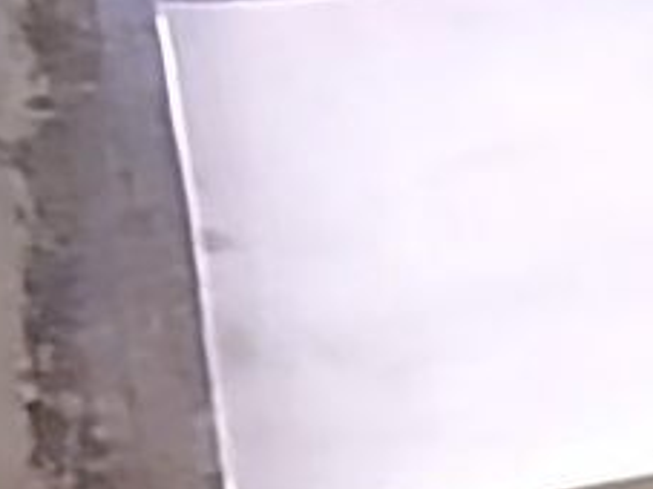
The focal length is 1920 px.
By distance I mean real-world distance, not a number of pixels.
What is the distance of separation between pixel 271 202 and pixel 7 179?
8.7cm

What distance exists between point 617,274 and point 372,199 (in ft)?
0.246

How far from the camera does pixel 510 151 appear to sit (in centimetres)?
56.6

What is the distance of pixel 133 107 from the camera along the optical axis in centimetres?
60.5

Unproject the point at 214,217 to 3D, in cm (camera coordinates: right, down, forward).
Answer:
(-3.1, -0.8, 55.3)

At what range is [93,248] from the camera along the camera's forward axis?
0.571m

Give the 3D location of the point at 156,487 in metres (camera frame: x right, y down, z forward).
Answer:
(-0.044, 0.063, 0.507)

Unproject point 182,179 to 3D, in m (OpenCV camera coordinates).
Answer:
(-0.041, -0.018, 0.566)

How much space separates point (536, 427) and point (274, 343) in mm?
78

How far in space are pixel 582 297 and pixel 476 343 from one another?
1.28 inches

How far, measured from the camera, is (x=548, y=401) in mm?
496

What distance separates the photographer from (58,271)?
0.567m

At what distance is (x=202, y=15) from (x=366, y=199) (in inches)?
3.90

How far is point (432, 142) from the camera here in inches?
22.36

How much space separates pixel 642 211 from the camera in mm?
541

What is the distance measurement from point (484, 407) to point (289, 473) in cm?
5.3

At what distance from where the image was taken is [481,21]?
0.611 metres

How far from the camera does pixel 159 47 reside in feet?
2.044
